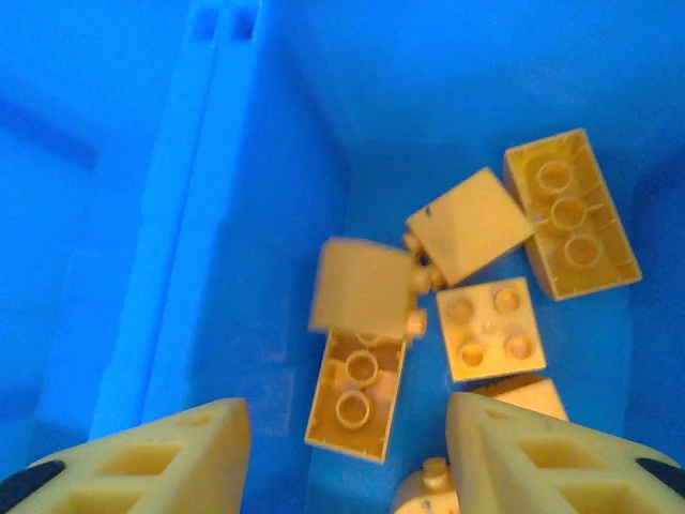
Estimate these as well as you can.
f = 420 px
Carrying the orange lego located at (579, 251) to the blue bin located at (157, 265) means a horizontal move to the left in the frame.
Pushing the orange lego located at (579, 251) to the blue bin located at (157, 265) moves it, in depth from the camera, closer
